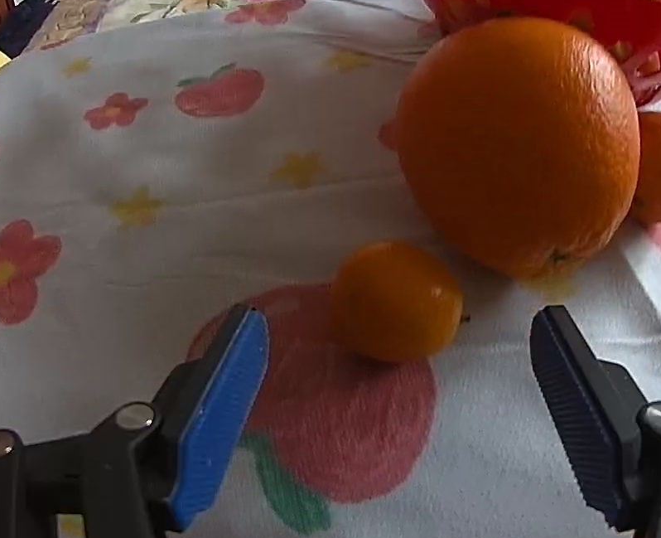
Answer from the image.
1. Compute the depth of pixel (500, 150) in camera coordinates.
about 12.4 centimetres
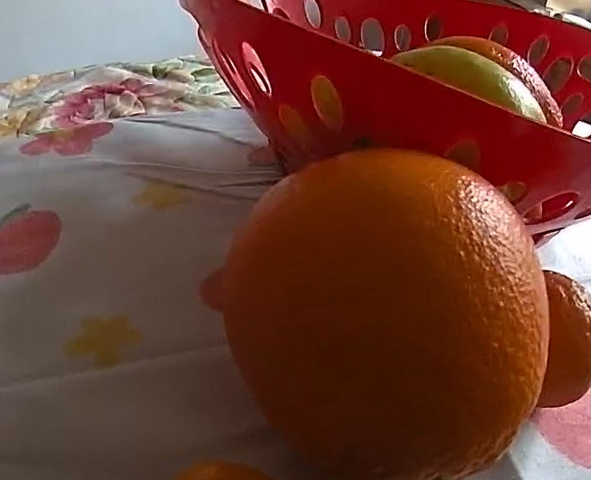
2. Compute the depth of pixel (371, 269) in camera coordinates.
about 9.8 centimetres
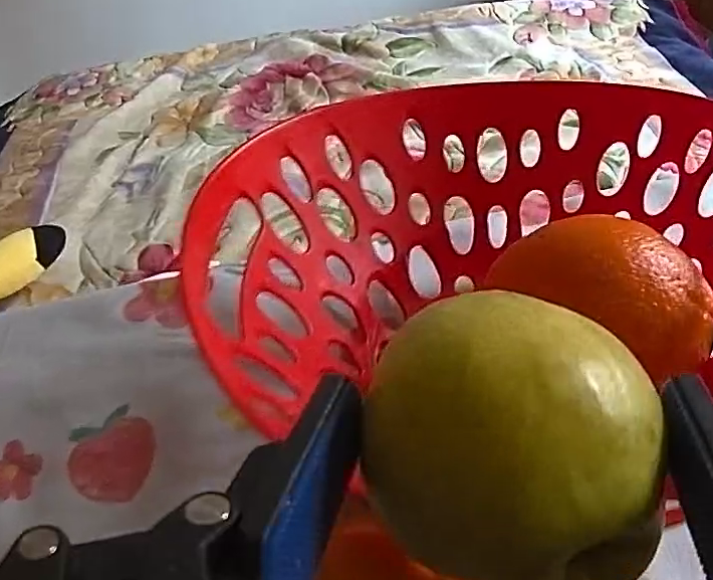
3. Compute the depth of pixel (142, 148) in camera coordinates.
about 98.1 centimetres
